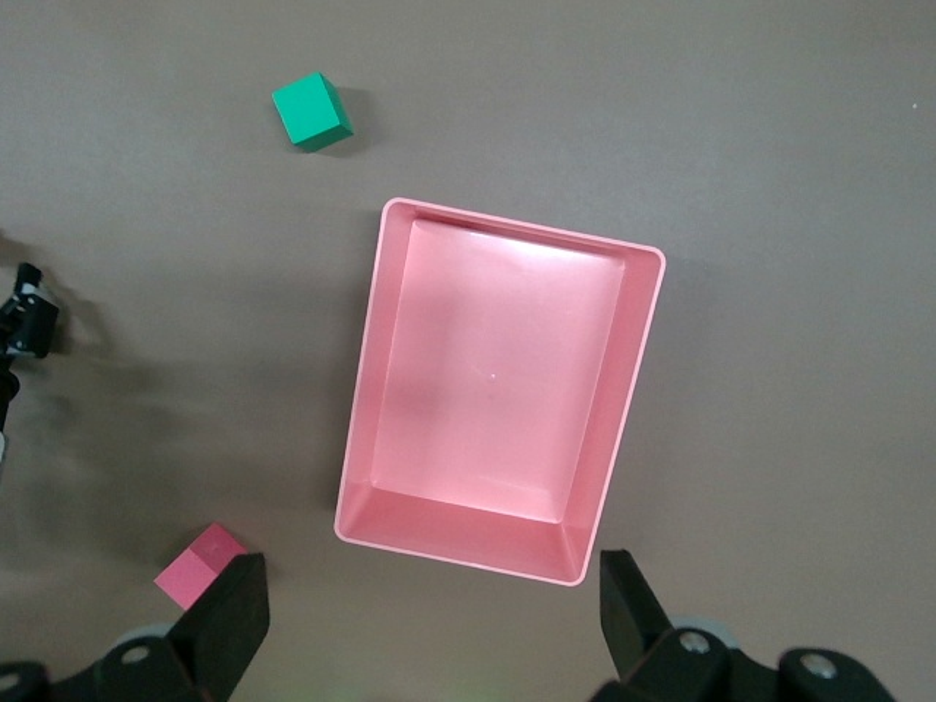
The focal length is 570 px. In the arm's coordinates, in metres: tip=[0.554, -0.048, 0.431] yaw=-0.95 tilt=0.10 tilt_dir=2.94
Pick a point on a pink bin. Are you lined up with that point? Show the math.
Pink bin: pixel (505, 332)
Going straight down, the gripper lands at: (487, 334)
Error right in the image ≈ 0.018 m
Error up in the image ≈ 0.002 m
Image right, in the arm's axes = (cos(yaw), sin(yaw)) = (cos(-0.95), sin(-0.95)) = (0.582, -0.813)
Image up, in the arm's axes = (-sin(yaw), cos(yaw)) = (0.813, 0.582)
Move = error right * image right + error up * image up = 0.018 * (0.582, -0.813) + 0.002 * (0.813, 0.582) = (0.012, -0.013) m
New position = tip + move = (0.554, -0.048) + (0.012, -0.013) = (0.566, -0.061) m
Length of the move = sqrt(0.012^2 + (-0.013)^2) = 0.018 m
Lined up (within 0.02 m)? 0.018 < 0.02, so yes
